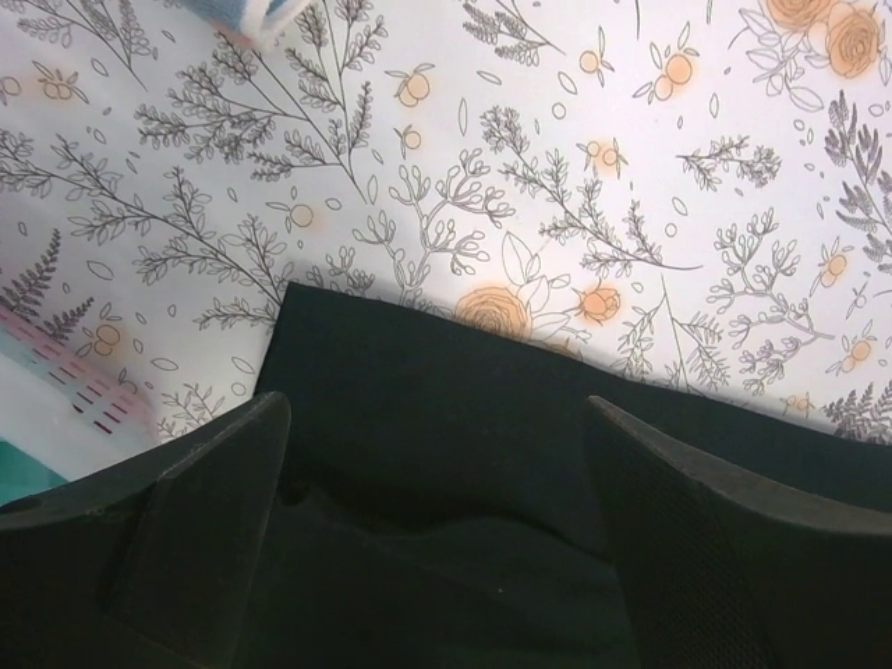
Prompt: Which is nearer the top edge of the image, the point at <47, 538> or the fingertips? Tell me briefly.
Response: The fingertips are nearer the top of the image than the point at <47, 538>.

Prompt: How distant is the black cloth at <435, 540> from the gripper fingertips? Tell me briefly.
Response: The black cloth at <435, 540> sits 6.3 in from the gripper's fingertips.

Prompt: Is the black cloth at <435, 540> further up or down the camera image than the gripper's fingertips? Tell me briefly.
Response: The black cloth at <435, 540> is further down in the camera image.

